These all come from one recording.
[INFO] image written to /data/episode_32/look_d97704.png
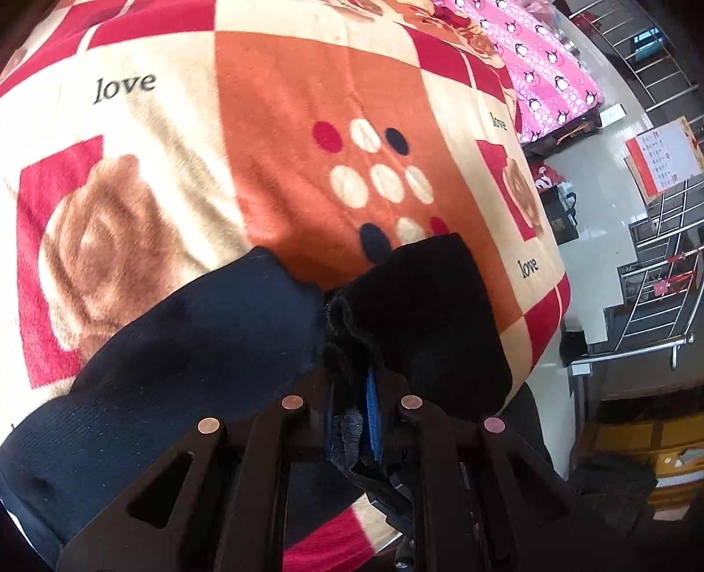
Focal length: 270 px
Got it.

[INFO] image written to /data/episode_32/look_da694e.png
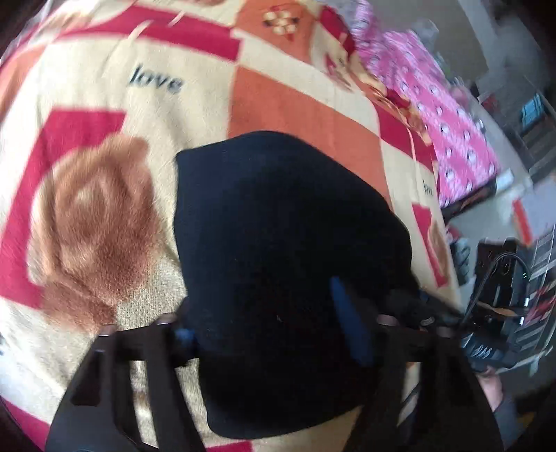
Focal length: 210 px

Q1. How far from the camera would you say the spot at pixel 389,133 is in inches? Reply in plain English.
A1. Close to 12.7 inches.

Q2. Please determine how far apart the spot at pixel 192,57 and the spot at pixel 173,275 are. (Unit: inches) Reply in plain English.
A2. It comes to 8.4 inches.

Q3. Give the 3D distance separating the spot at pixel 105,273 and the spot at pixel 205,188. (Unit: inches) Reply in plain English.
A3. About 3.2 inches apart.

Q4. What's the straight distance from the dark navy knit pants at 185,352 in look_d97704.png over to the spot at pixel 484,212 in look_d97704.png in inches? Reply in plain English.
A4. My estimate is 13.0 inches.

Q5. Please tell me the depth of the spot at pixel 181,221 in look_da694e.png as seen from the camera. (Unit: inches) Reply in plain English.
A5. It's roughly 4.6 inches from the lens.

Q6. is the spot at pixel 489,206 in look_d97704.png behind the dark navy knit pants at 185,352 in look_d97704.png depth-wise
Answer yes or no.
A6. Yes.

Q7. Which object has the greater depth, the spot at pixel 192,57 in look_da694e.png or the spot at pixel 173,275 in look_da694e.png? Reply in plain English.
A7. I'd go with the spot at pixel 192,57 in look_da694e.png.

